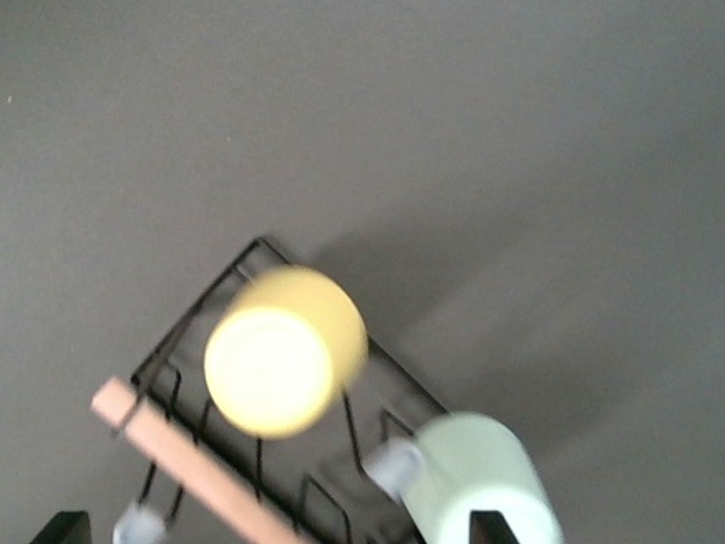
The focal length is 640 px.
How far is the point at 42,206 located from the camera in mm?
399

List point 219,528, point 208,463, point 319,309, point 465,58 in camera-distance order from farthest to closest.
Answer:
1. point 219,528
2. point 465,58
3. point 319,309
4. point 208,463

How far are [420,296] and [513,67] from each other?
0.506 feet

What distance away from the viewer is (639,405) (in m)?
0.47

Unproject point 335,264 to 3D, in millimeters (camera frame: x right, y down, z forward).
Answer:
(-18, -5, 425)

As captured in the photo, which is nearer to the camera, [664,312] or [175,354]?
[175,354]

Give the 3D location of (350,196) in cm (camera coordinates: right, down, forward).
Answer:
(-0.8, -4.8, 41.8)

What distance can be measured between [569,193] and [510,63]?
0.298 ft

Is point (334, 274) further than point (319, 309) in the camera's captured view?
Yes

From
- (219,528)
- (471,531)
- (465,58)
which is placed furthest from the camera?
(219,528)

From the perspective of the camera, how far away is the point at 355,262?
426 millimetres

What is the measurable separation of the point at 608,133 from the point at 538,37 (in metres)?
0.08

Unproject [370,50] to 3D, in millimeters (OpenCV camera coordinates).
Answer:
(4, -135, 402)

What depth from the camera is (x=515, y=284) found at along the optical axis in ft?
1.44

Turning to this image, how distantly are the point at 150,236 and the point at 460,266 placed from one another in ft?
0.67

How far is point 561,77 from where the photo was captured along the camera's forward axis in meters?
0.42

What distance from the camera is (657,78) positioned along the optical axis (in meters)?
0.42

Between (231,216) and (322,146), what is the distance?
73mm

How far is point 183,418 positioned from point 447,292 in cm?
20.0

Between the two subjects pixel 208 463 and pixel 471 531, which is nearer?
pixel 471 531

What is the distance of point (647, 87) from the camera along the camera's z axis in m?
0.42

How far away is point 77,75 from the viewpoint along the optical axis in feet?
1.27

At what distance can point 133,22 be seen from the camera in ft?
1.26
